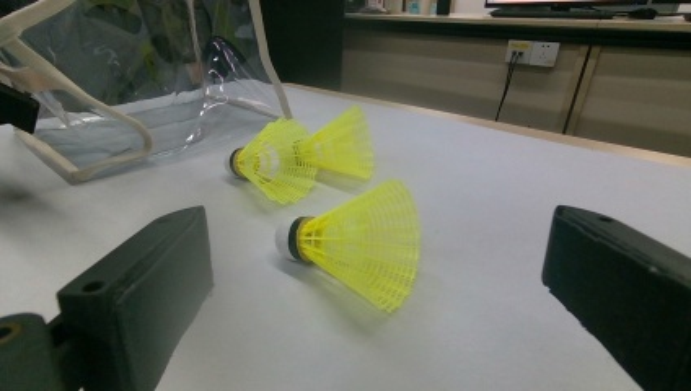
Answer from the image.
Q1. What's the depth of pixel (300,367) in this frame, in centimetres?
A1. I'd say 15.4 centimetres.

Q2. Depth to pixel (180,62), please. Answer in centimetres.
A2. Pixel (180,62) sits about 39.2 centimetres away.

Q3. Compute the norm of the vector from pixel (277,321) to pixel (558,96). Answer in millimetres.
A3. Somewhere around 1516 millimetres.

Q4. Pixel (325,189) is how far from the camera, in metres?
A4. Pixel (325,189) sits about 0.295 metres away.

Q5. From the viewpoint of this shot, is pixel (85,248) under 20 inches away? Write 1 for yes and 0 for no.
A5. 1

